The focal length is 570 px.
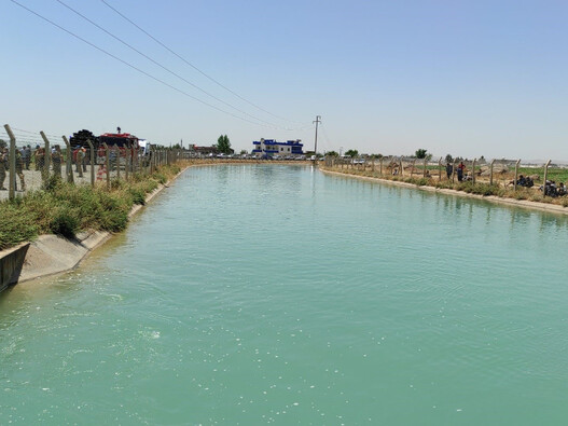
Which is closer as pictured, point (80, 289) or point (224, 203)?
point (80, 289)

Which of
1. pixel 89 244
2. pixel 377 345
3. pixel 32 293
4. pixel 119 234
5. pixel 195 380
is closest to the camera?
pixel 195 380

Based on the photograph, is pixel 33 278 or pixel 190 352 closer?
pixel 190 352

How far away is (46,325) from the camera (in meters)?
8.11

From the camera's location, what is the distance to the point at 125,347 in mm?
7336

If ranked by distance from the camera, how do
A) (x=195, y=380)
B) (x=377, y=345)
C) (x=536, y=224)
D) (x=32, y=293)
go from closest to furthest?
(x=195, y=380), (x=377, y=345), (x=32, y=293), (x=536, y=224)

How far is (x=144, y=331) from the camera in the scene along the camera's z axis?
7914mm

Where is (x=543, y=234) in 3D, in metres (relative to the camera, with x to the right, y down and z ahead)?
(8.79, 0.73, 19.07)

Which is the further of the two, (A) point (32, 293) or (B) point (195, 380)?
(A) point (32, 293)

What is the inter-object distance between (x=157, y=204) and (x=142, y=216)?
4.33 meters

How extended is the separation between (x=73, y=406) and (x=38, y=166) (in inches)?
606

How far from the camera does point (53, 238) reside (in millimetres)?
11936

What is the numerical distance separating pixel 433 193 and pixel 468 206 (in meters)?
9.13

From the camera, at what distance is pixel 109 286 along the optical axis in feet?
33.7

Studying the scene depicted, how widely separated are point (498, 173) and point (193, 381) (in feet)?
175

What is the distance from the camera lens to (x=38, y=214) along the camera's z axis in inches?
487

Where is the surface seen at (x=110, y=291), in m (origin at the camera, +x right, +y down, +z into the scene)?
(-2.94, 1.34, 9.91)

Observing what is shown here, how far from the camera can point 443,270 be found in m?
12.5

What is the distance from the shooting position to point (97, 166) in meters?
39.9

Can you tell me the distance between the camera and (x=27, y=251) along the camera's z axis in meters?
10.9

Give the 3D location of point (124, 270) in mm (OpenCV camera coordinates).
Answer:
(-3169, 1137, 11593)

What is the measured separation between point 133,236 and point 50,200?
283cm

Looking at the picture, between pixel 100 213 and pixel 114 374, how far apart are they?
33.0 ft
